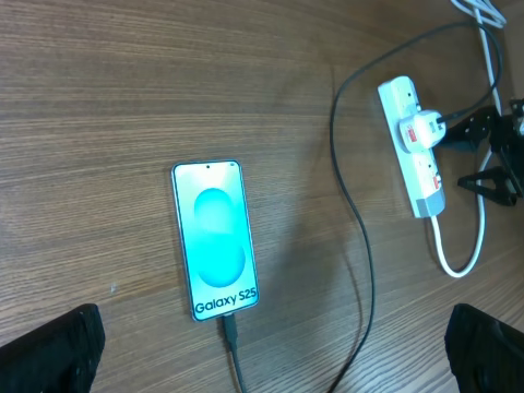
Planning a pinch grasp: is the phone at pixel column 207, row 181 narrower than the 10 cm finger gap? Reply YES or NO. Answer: YES.
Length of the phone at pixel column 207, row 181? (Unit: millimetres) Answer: Best guess, 144 mm.
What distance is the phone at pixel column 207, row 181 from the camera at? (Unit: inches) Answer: About 13.2 in from the camera.
